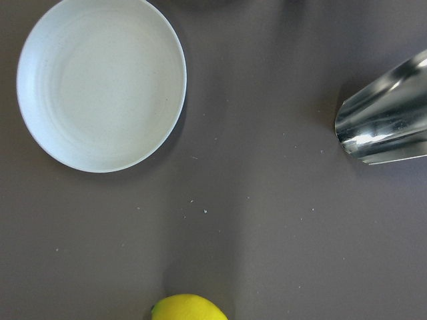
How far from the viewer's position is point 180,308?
0.323 meters

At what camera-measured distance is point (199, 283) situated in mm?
359

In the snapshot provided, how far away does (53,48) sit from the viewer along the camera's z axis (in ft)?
1.209

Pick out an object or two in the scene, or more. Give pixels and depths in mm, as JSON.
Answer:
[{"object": "plate", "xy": [100, 83], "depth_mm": 366}, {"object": "metal scoop", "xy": [384, 120], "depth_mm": 307}]

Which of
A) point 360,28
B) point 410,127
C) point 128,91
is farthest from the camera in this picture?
point 128,91

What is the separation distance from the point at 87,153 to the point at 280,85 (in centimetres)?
23.7

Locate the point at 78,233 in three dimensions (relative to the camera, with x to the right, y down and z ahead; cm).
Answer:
(-16.7, 9.2, 37.9)

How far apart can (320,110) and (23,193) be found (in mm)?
370

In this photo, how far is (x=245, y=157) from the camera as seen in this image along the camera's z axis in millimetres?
346

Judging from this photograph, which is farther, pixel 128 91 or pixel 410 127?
pixel 128 91

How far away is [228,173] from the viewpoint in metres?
0.349

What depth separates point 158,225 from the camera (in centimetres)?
36.4

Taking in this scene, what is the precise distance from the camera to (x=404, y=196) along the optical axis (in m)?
0.325

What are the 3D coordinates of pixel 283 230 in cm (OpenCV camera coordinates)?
(7.7, 8.0, 34.4)

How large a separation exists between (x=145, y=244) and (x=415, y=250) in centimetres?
29.8

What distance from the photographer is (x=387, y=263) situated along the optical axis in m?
0.330

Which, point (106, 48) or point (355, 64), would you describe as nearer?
point (355, 64)

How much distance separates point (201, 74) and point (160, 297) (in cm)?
26.5
